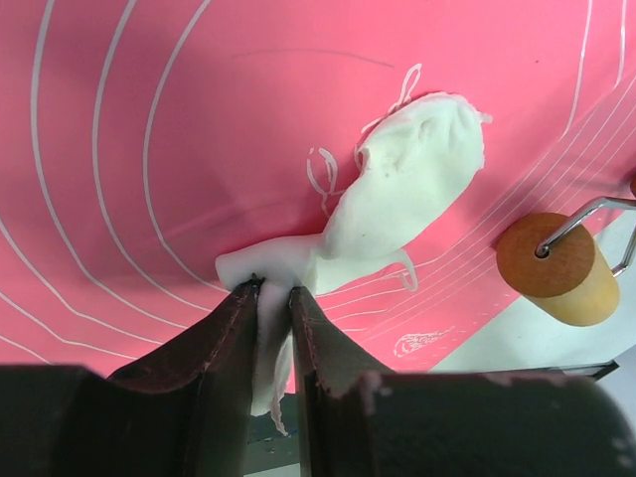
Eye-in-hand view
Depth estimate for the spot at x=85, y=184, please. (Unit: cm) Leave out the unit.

10.2

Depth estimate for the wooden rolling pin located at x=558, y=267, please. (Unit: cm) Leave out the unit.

19.2

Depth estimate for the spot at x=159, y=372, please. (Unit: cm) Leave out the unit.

7.1

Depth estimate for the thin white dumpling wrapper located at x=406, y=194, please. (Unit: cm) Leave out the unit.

14.8

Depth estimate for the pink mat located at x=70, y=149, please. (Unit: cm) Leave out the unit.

9.5

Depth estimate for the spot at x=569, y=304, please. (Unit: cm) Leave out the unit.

20.4

